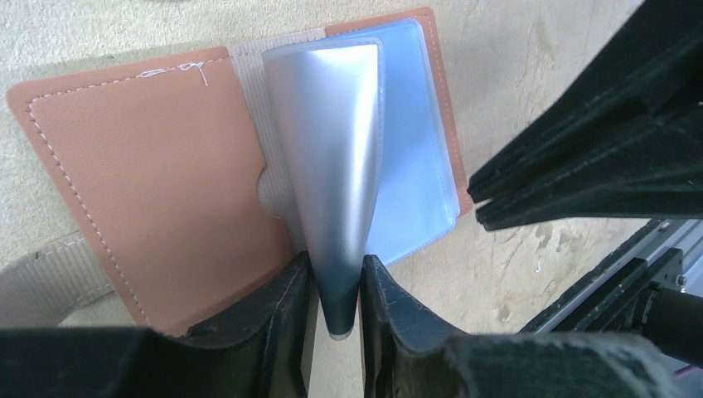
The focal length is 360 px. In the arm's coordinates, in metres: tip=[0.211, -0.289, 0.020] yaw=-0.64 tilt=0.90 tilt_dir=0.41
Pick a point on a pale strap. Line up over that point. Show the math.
Pale strap: pixel (55, 279)
Where the gripper would land: (324, 253)
Offset right in the picture ≈ -0.092 m
Offset up in the picture ≈ 0.004 m
Picture right, in the arm's axes = (cos(yaw), sin(yaw)) = (cos(-0.64), sin(-0.64)) = (0.802, -0.597)
Picture up, in the arm's axes = (-sin(yaw), cos(yaw)) = (0.597, 0.802)
Move = offset right * picture right + offset up * picture up = -0.092 * (0.802, -0.597) + 0.004 * (0.597, 0.802) = (-0.071, 0.058) m
Goal = tip + move = (0.211, -0.289) + (-0.071, 0.058) = (0.140, -0.231) m
Distance to move = sqrt((-0.071)^2 + 0.058^2) = 0.092 m
Lined up before moving (within 0.02 m)? 0.092 >= 0.02, so no
